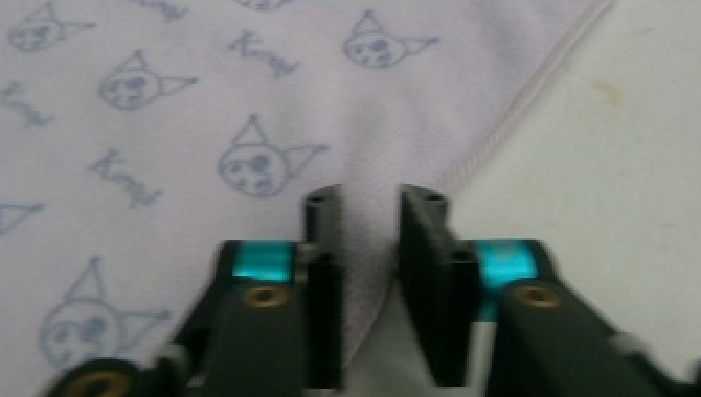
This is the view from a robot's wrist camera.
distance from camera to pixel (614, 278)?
About 109 mm

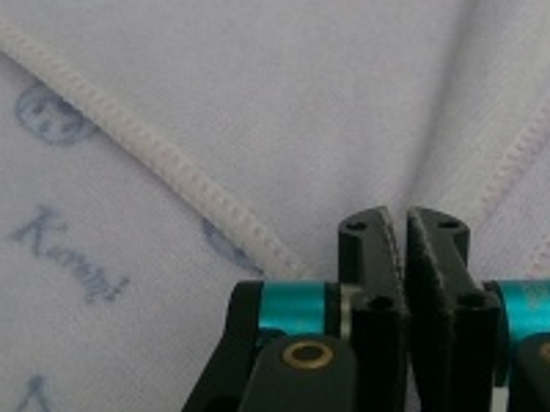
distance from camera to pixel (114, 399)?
About 107 mm

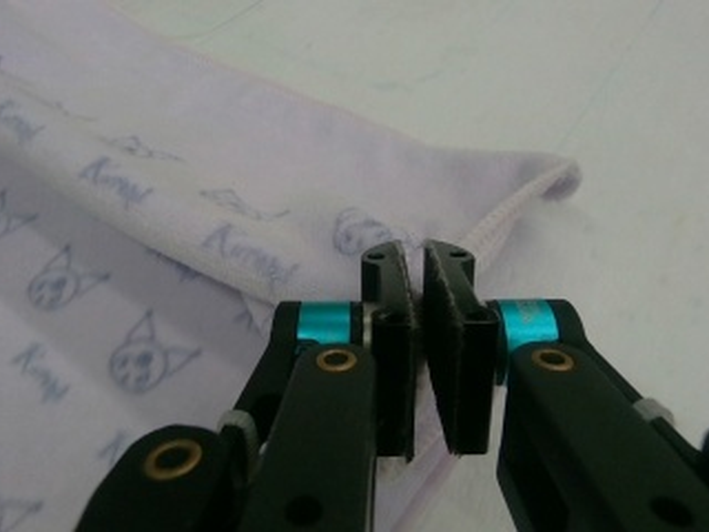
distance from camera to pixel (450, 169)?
About 190 mm

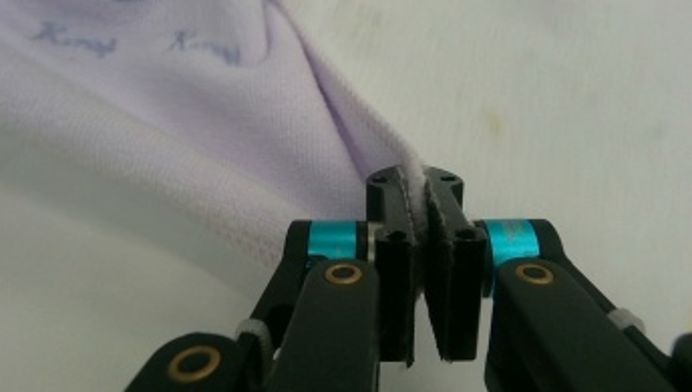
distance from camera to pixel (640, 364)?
About 49 mm

